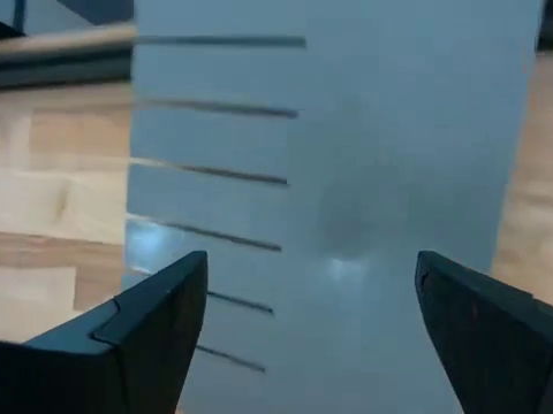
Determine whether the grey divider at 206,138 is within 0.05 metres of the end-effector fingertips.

No.

